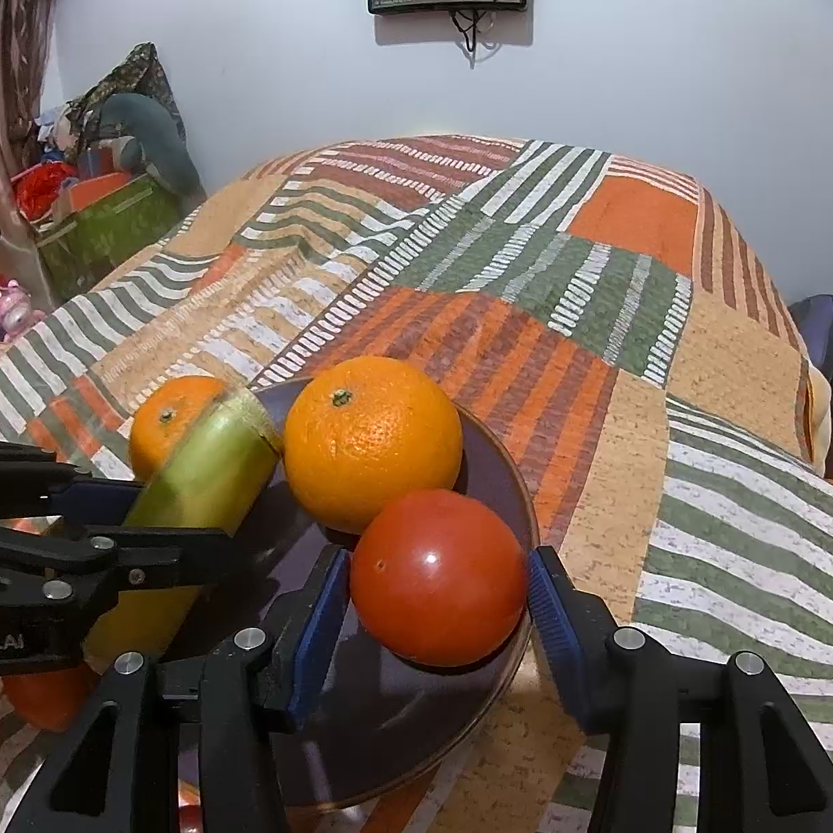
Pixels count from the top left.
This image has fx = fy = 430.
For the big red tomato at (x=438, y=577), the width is 0.046 meters.
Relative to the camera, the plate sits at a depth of 0.107 meters.
